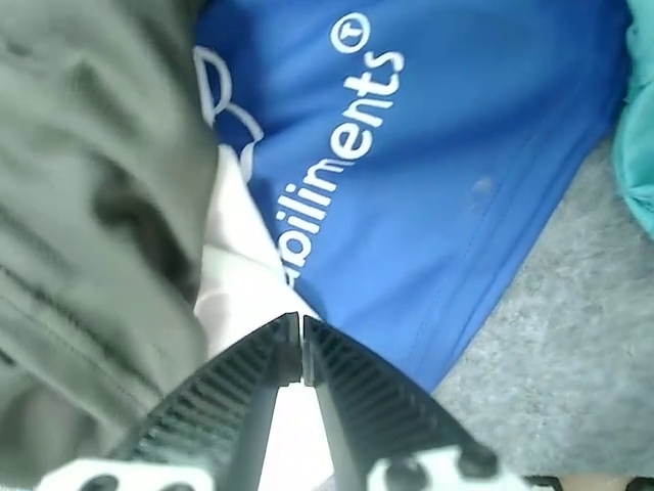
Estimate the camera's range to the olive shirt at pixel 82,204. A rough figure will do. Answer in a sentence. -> From where the picture was taken, the olive shirt at pixel 82,204 is about 12 centimetres away.
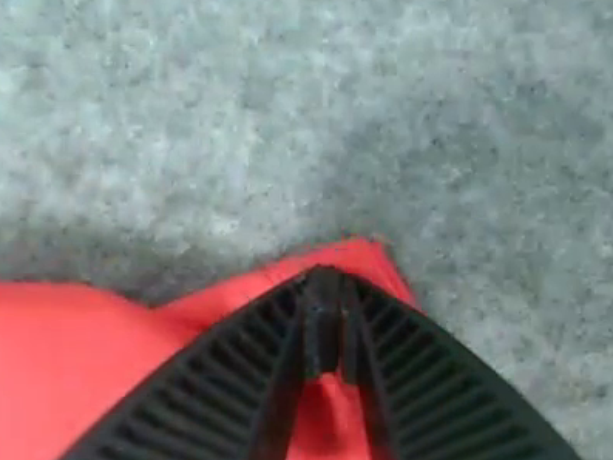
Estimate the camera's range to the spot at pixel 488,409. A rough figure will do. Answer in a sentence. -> From where the picture was taken, the spot at pixel 488,409 is about 9 centimetres away.
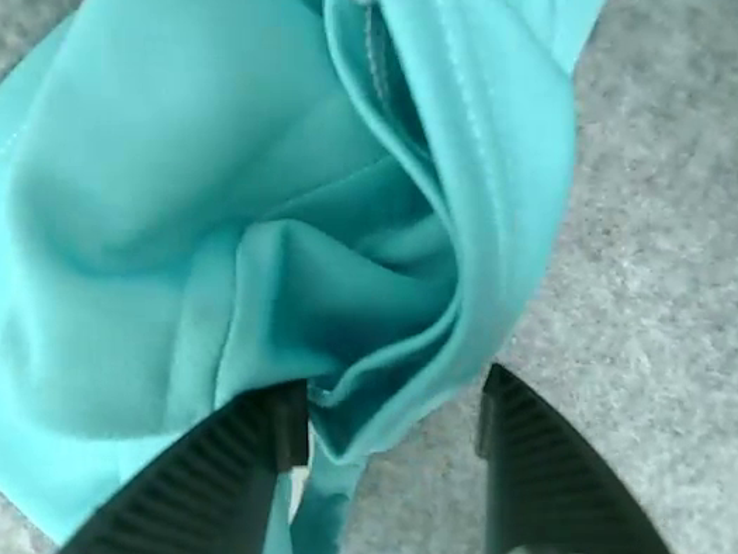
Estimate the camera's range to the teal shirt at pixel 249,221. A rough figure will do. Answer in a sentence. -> From where the picture was taken, the teal shirt at pixel 249,221 is about 14 centimetres away.
